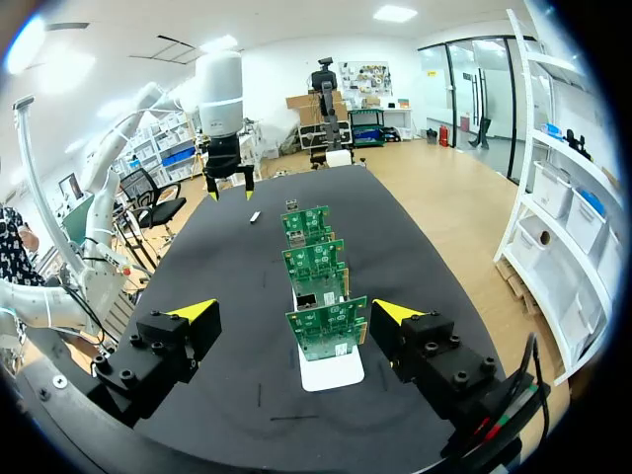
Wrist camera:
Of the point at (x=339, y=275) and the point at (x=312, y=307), the point at (x=312, y=307) is higher.
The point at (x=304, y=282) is 9.6 centimetres above the work surface.
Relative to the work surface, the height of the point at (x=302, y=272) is 11.2 centimetres.
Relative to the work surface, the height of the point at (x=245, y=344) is 0.0 centimetres.
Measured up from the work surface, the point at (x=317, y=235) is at 10.5 centimetres.
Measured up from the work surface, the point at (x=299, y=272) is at 11.3 centimetres.
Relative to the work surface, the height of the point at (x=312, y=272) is 10.9 centimetres.
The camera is 28.3 centimetres above the work surface.
